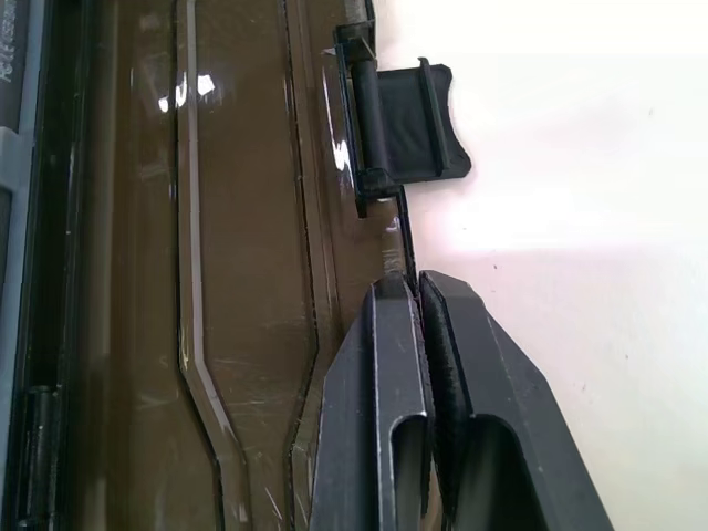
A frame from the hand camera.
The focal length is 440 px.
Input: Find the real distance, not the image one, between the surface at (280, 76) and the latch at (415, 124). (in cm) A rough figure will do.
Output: around 4 centimetres
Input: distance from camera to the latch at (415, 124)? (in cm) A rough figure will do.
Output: around 11 centimetres
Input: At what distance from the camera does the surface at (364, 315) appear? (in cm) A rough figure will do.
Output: around 8 centimetres
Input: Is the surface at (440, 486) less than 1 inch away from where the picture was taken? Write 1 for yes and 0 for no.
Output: 0
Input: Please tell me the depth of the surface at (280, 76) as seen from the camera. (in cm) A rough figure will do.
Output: around 12 centimetres
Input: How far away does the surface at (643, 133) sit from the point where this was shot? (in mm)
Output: around 116 millimetres
